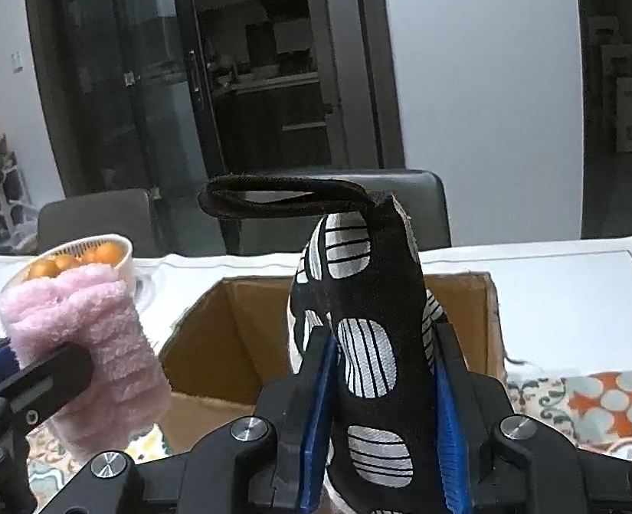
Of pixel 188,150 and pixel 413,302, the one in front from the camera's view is pixel 413,302.
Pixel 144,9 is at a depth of 1593 mm.
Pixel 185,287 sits 746 mm from the camera.
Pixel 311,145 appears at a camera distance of 3507 mm.
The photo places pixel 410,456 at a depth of 98 mm.
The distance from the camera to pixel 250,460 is 75 mm.
